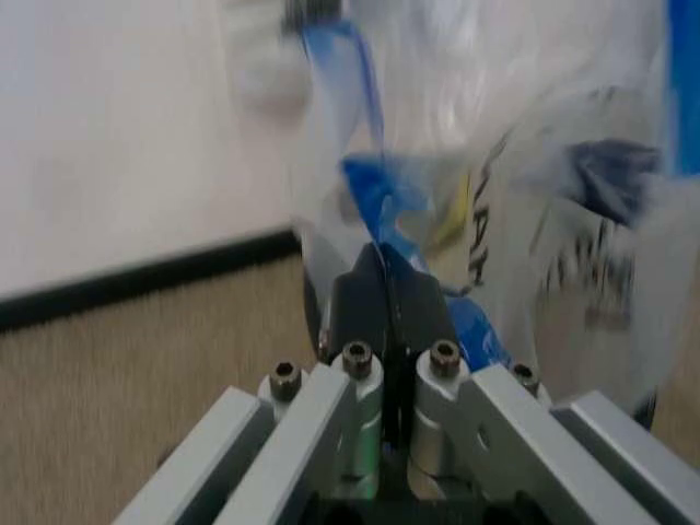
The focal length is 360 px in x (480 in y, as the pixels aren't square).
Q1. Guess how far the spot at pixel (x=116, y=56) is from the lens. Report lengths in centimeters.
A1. 38.5 cm

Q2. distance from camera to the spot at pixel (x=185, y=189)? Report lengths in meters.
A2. 0.493 m

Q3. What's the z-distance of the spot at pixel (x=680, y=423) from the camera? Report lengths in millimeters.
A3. 479 mm

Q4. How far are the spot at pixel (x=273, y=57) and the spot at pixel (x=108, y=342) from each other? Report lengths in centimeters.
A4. 38.9 cm

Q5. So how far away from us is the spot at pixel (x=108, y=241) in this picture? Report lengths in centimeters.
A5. 49.6 cm

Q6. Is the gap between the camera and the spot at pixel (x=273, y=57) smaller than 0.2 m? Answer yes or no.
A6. No

